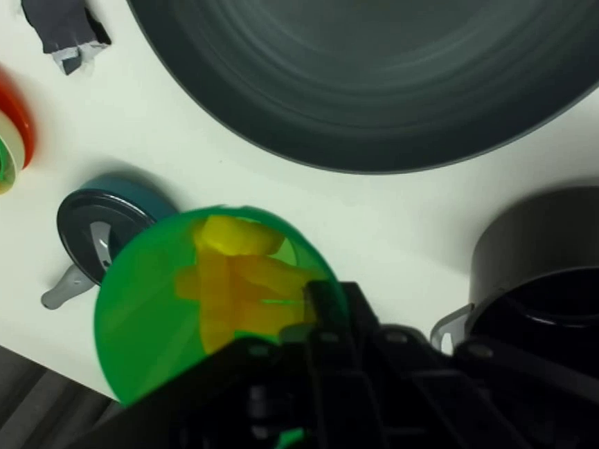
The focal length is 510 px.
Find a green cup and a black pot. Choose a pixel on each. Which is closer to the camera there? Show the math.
Green cup: at (152, 324), depth ≈ 17.8 cm
Black pot: at (554, 235), depth ≈ 25.4 cm
Compare the depths: 17.8 < 25.4
Closer to the camera: green cup
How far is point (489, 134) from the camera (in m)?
0.247
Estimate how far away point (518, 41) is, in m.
0.239
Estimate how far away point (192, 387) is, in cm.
10.7
